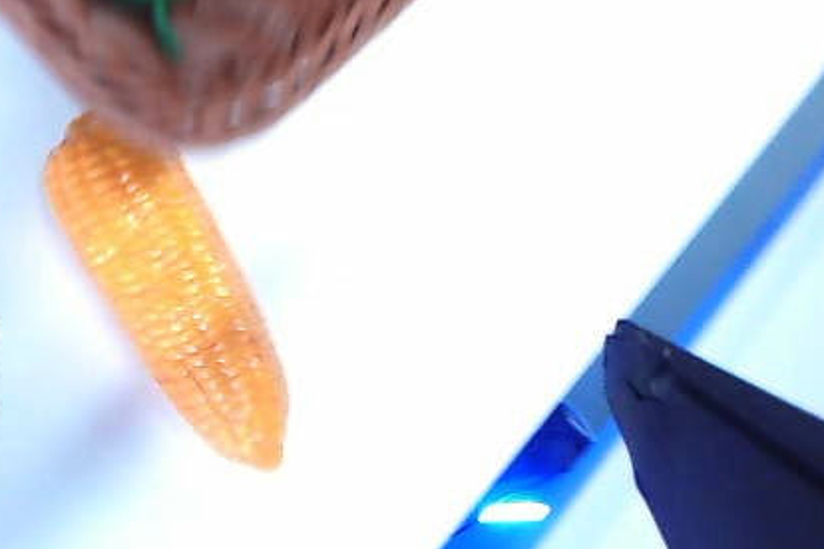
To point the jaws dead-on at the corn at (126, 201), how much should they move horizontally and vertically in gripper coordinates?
Left: 5 cm, down: 3 cm.

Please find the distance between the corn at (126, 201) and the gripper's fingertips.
Roughly 15 cm.

